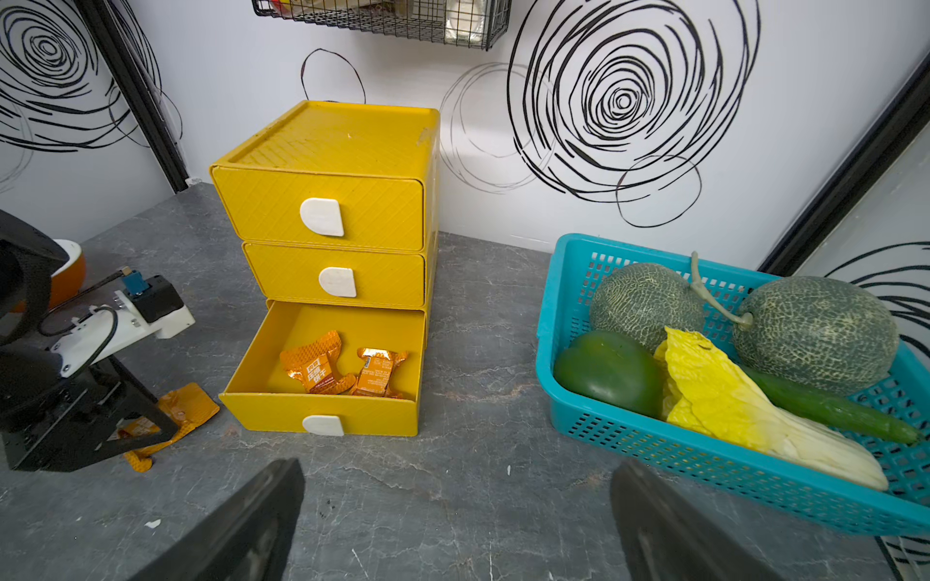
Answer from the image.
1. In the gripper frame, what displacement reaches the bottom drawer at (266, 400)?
left by 18.0 cm, down by 13.6 cm, forward by 16.6 cm
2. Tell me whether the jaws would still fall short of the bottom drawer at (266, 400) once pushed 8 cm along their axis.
yes
